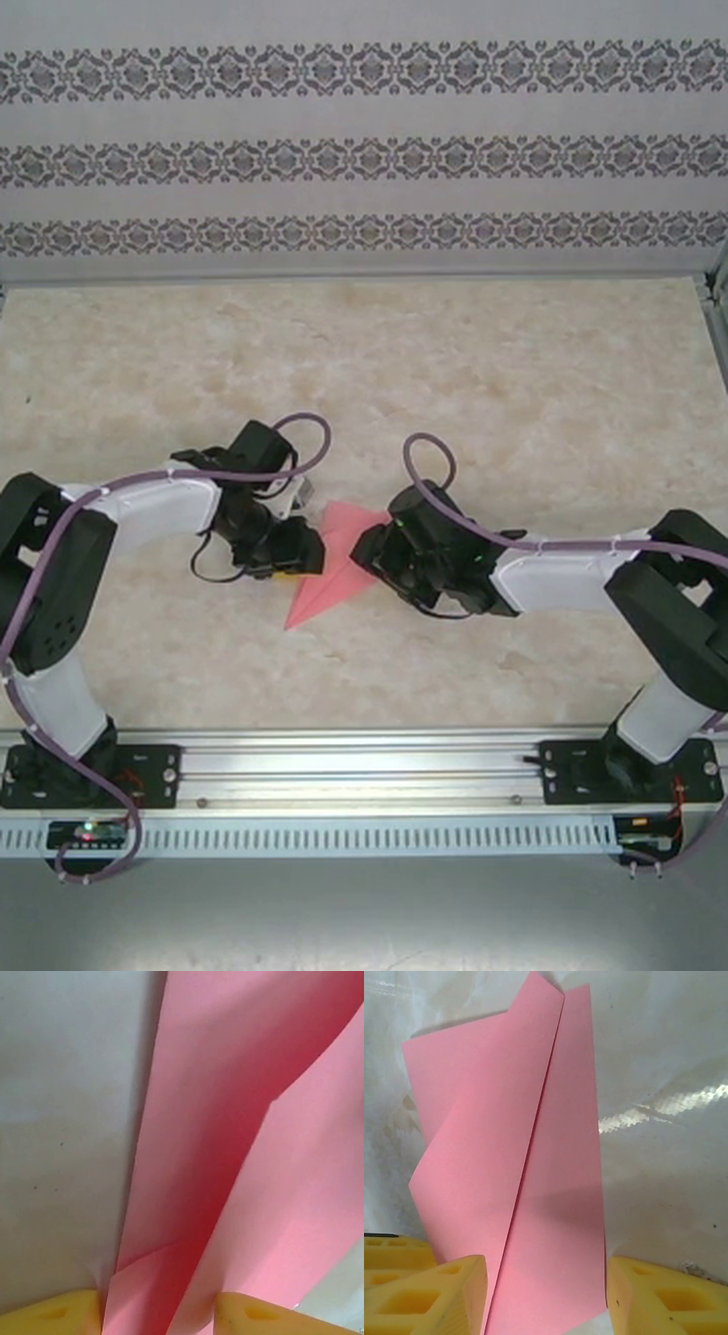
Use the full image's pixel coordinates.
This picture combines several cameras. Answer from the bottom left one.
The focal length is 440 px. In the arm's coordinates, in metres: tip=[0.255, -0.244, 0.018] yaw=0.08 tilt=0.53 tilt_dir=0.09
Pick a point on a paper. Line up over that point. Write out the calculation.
Paper: pixel (295, 1105)
Going straight down, the gripper lands at: (147, 1297)
Gap right in the picture ≈ 0.036 m
Gap up in the picture ≈ 0.040 m
Picture right, in the arm's axes = (cos(yaw), sin(yaw)) = (cos(0.08), sin(0.08)) = (0.997, 0.080)
Picture up, in the arm's axes = (-sin(yaw), cos(yaw)) = (-0.080, 0.997)
Move = gap right × picture right + gap up × picture up = 0.036 × (0.997, 0.080) + 0.040 × (-0.080, 0.997) = (0.033, 0.043) m
Goal = tip + move = (0.255, -0.244) + (0.033, 0.043) = (0.288, -0.201) m
Length of the move = √(0.033² + 0.043²) = 0.054 m
Already lined up (within 0.02 m)? 0.054 ≥ 0.02, so no
